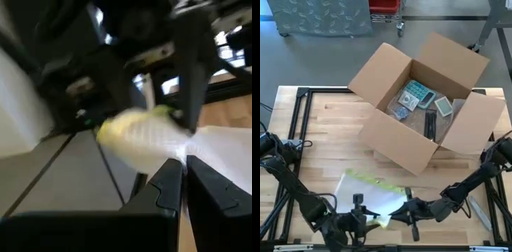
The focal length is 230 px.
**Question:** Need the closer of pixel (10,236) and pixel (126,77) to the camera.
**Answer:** pixel (10,236)

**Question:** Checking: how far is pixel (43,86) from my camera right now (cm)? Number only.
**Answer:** 21.6

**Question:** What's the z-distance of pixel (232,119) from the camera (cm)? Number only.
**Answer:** 41.4

